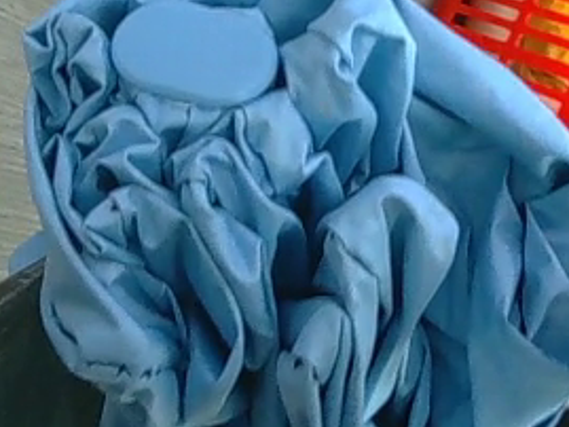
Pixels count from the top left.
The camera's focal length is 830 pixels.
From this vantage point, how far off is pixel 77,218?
109 mm, roughly.
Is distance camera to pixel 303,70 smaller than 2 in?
nope
